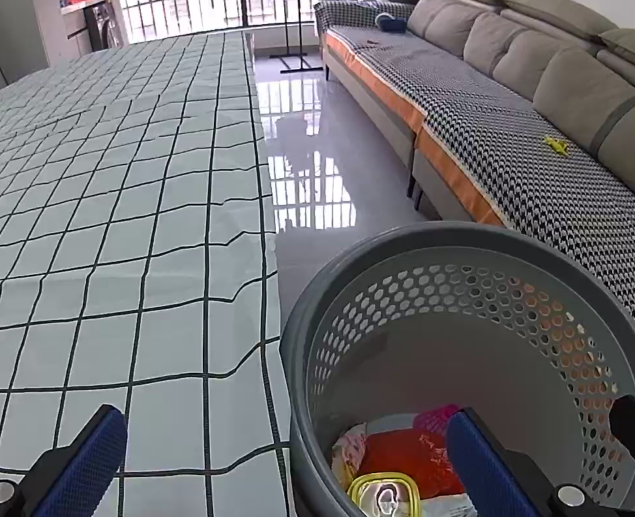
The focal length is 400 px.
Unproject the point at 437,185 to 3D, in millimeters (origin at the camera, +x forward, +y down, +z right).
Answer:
(1223, -237, 381)

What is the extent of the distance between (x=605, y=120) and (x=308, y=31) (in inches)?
116.99

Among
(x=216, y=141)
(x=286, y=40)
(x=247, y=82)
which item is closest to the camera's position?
(x=216, y=141)

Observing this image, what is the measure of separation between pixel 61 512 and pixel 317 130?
220.1cm

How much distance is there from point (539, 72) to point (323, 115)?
4.248 ft

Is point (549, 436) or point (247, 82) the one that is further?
point (247, 82)

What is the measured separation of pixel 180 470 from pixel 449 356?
11.61 inches

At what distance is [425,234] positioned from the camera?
0.979 feet

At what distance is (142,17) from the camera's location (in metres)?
3.031

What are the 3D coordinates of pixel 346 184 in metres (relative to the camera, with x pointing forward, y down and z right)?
(1.714, -0.321, 0.127)

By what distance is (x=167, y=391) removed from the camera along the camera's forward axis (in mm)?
170

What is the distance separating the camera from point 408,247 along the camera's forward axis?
300 millimetres

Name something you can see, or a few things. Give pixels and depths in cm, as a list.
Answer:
- white grid cloth [59,265]: 23.8 cm
- grey perforated waste basket [476,252]: 31.0 cm
- small yellow scrap [557,144]: 105.3 cm

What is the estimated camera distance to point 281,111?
2.347 m

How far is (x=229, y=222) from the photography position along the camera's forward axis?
26.4cm

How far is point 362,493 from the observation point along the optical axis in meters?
0.322

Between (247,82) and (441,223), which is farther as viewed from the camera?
(247,82)

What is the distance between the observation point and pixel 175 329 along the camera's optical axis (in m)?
0.197
